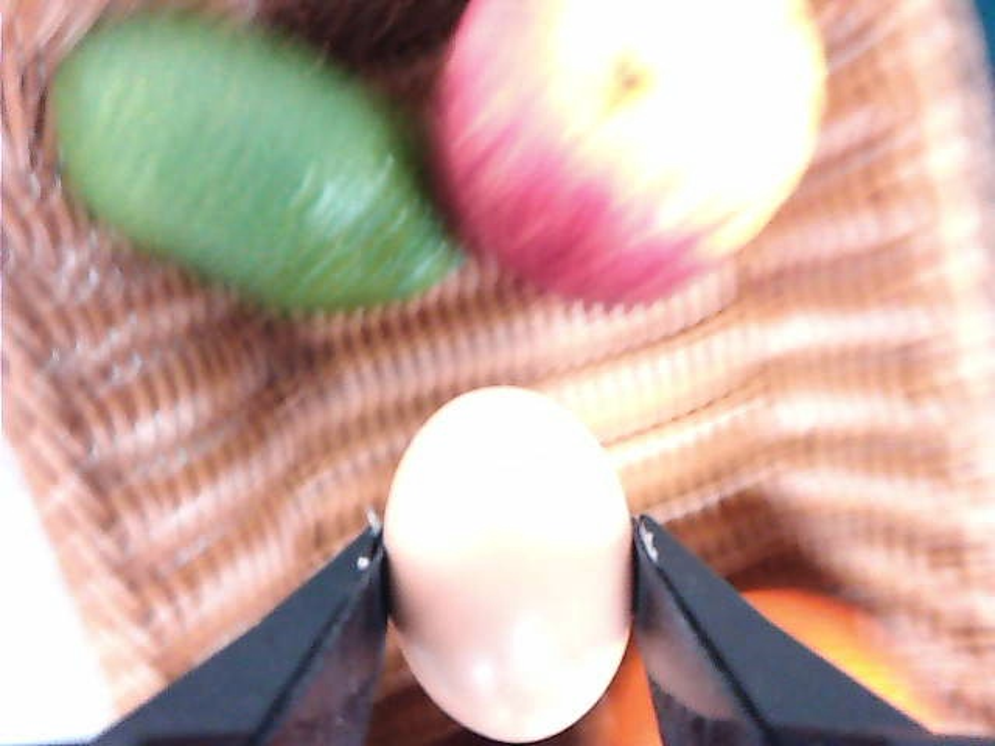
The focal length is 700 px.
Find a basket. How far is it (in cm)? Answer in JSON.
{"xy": [793, 411], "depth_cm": 18.8}
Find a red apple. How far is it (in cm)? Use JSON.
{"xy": [624, 140], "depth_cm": 11.6}
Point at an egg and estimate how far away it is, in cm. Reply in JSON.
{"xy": [509, 527], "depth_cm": 10.8}
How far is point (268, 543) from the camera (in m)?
0.182
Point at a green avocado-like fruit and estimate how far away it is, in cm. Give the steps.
Location: (246, 163)
Opposite edges: (208, 275), (308, 53)
Span in pixels = √((308 - 208)² + (275 - 53)²) = 243 px
True span ≈ 4.9 cm
Depth = focal length × true span / span in pixels = 700 × 4.9 / 243 = 14.1 cm
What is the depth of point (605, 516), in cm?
11.4
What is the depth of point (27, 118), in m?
0.141
